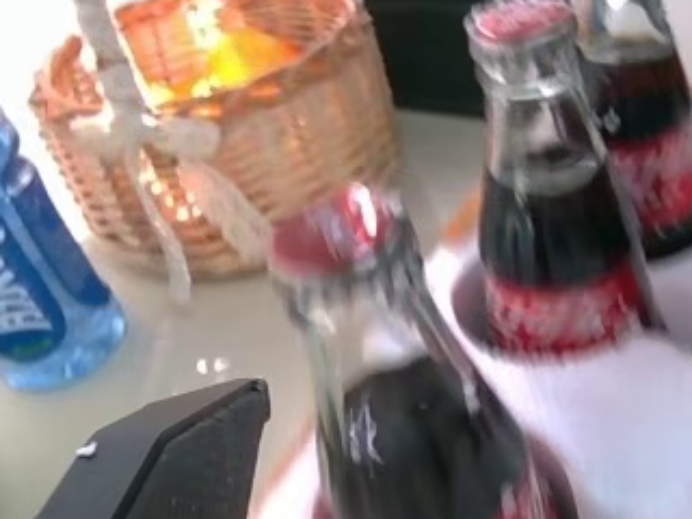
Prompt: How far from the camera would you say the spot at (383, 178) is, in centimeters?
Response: 52 centimeters

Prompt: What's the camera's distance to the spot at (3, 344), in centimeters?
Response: 46 centimeters

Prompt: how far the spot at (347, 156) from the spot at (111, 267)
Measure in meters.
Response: 0.16 meters

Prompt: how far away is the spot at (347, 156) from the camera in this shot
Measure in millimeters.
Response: 493 millimeters

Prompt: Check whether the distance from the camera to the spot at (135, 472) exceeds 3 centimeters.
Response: Yes

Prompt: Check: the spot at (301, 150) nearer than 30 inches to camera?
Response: Yes

